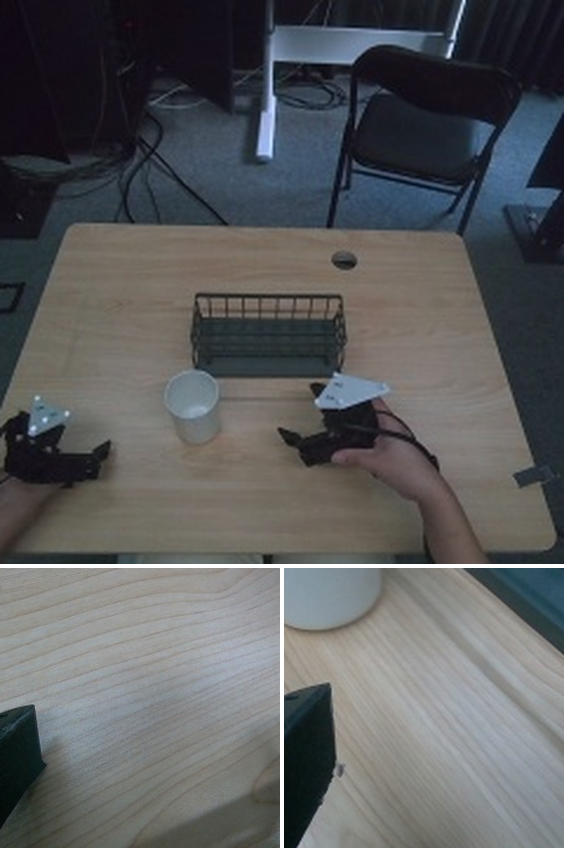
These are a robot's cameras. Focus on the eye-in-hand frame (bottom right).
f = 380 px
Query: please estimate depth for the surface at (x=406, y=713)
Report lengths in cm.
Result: It's about 17 cm away.
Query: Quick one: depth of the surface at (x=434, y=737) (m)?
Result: I'd say 0.17 m.
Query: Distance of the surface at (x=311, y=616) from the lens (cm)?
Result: Approximately 19 cm.
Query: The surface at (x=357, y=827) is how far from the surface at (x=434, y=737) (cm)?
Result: About 5 cm, straight-line.
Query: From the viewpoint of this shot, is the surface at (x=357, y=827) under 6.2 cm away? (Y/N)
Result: N
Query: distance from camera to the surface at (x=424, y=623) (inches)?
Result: 8 in or so.
